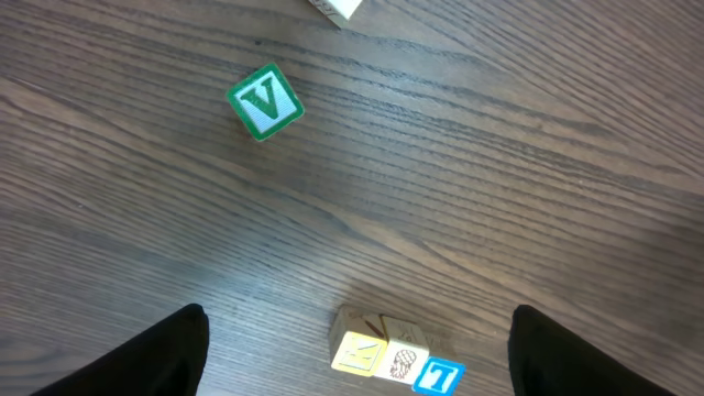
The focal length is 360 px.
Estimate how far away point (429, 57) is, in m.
0.213
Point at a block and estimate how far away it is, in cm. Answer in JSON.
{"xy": [265, 102], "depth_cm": 18.0}
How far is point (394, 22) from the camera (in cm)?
20.5
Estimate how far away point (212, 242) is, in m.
0.229
